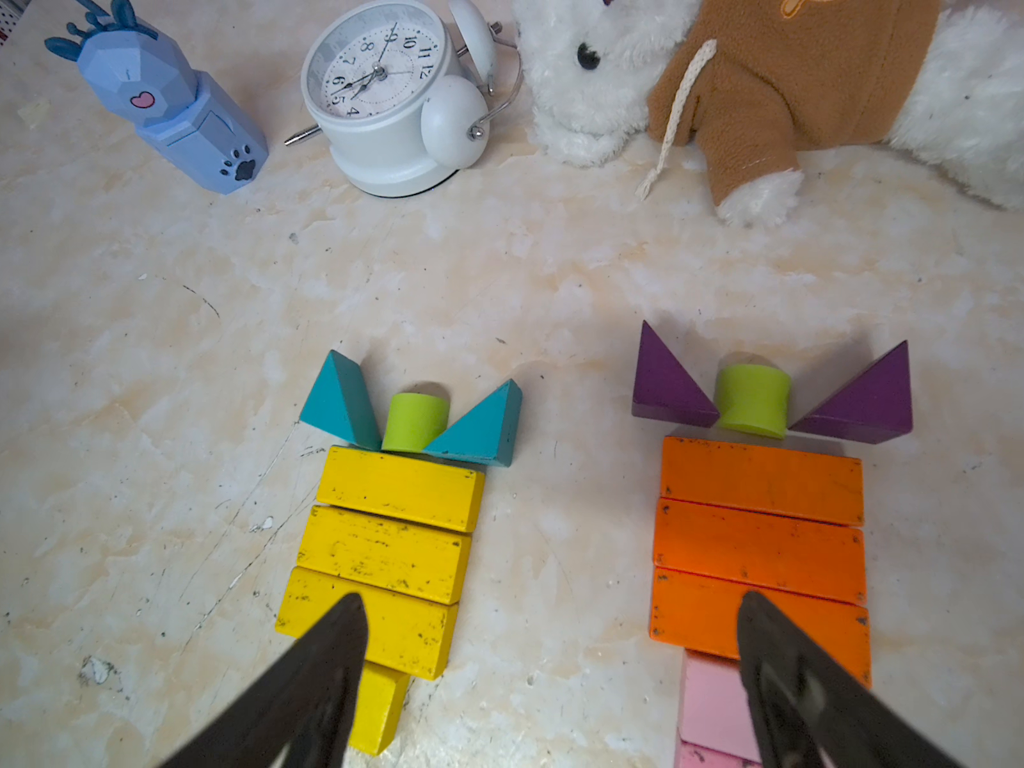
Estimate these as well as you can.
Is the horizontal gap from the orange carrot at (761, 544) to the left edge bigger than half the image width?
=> yes
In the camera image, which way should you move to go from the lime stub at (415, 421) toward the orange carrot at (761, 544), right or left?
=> right
